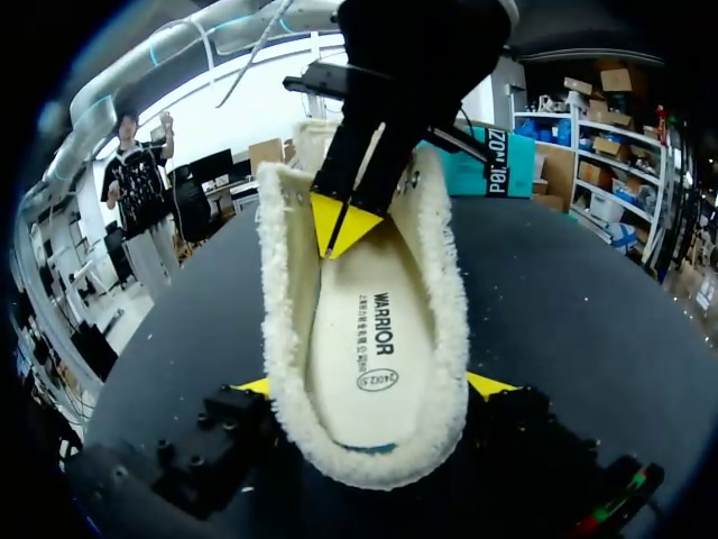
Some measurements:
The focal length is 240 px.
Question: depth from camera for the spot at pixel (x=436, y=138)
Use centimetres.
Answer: 11.5 cm

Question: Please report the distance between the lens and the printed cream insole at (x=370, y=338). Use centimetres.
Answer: 11.0 cm

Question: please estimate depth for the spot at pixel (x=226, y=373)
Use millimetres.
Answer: 122 mm

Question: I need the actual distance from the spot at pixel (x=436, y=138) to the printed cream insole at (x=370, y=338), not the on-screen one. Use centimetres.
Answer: 11.8 cm

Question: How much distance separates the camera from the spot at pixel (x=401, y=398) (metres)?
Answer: 0.082 m

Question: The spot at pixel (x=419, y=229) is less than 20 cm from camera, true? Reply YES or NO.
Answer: YES

